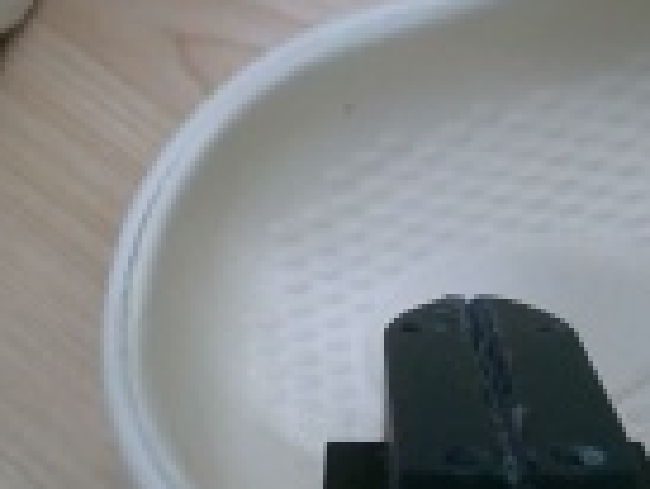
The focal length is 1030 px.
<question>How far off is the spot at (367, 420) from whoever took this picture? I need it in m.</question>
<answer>0.156 m.</answer>
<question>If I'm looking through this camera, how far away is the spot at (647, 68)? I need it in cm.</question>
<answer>16.1 cm.</answer>
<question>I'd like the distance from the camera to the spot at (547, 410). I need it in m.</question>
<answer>0.086 m.</answer>
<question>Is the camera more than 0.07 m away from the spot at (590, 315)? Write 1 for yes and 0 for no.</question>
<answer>1</answer>
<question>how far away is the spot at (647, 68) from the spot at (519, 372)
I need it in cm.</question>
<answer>8.6 cm.</answer>
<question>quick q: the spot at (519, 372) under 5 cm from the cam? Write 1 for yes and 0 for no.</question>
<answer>0</answer>
